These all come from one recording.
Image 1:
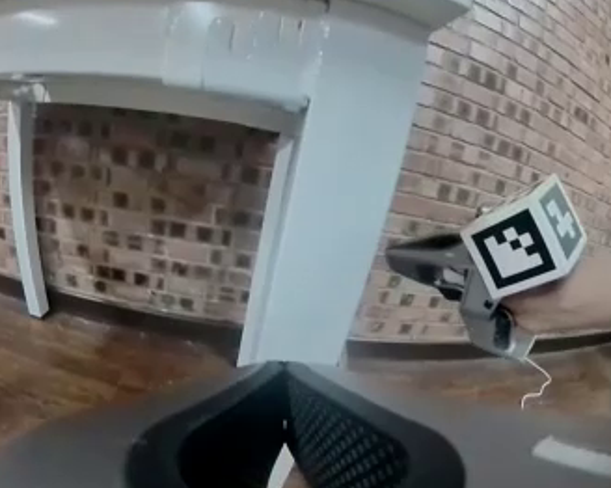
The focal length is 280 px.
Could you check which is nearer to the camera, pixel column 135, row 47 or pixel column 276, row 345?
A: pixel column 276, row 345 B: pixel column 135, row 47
B
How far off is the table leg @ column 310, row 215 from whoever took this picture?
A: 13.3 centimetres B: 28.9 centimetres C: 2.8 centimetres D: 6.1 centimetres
A
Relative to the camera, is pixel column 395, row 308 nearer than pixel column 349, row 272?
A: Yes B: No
B
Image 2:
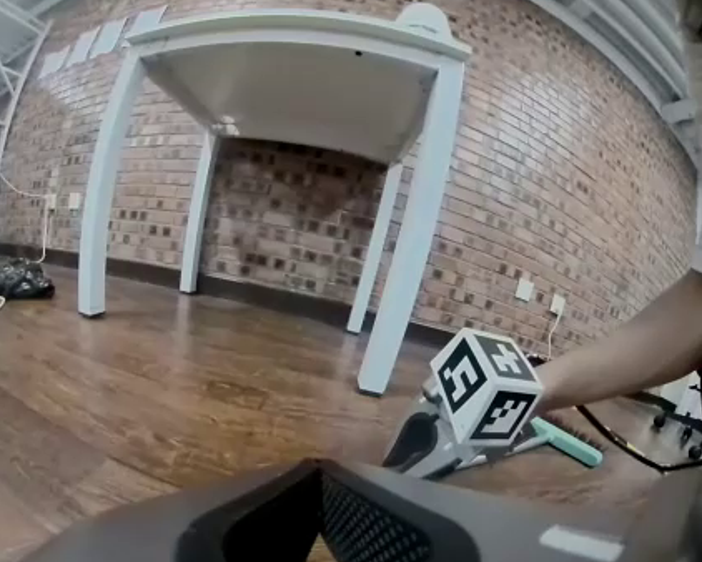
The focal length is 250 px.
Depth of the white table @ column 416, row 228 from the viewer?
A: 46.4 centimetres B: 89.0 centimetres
A
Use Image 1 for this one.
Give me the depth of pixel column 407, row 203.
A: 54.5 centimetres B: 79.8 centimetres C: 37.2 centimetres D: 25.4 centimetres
B
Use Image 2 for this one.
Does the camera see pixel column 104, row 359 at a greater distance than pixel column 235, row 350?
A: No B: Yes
A
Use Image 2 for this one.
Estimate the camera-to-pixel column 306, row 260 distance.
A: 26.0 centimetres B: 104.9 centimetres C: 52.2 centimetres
B
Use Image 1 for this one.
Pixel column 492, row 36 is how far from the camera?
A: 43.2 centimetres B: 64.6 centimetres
B
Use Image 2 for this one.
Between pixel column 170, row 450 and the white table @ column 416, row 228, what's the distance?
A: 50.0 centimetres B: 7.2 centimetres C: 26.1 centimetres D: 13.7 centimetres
A
